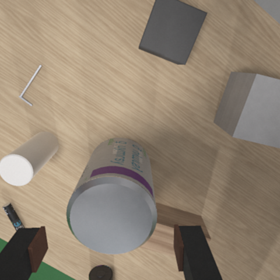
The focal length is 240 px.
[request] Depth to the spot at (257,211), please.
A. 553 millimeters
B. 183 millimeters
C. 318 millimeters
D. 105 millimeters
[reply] C. 318 millimeters
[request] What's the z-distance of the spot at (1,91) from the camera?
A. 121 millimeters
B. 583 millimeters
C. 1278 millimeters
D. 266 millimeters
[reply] D. 266 millimeters
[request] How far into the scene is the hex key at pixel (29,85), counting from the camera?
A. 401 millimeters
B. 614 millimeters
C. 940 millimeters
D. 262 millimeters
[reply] D. 262 millimeters
